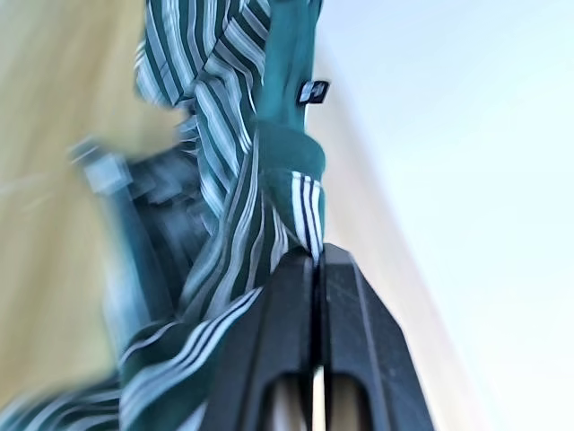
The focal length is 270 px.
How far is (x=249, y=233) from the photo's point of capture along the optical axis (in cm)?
12.4

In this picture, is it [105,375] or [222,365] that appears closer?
[222,365]

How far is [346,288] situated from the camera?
0.224 feet

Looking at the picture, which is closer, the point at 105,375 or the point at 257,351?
the point at 257,351

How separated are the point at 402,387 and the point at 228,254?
101mm

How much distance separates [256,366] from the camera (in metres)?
0.057

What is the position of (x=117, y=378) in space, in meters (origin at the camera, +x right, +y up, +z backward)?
(-0.114, -0.095, -0.174)

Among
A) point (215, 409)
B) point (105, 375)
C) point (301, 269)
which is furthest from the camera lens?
point (105, 375)

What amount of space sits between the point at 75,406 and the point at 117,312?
0.081 meters

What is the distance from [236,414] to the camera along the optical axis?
0.167 feet

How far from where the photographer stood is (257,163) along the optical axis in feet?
0.374

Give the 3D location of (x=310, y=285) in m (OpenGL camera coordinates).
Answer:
(0.004, -0.014, -0.070)

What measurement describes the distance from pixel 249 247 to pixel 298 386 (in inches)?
2.86

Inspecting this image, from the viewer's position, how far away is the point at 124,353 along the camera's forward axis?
0.115 m

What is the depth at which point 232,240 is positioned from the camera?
0.138 metres

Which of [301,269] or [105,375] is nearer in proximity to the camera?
[301,269]

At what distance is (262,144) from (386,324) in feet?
0.285

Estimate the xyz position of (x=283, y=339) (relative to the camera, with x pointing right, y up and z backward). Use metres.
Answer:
(-0.002, -0.024, -0.061)

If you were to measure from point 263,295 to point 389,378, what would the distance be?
0.105 ft

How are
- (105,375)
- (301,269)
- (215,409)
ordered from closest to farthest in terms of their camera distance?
(215,409) → (301,269) → (105,375)

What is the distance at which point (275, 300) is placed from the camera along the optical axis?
6.5 cm

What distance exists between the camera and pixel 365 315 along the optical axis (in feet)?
0.209
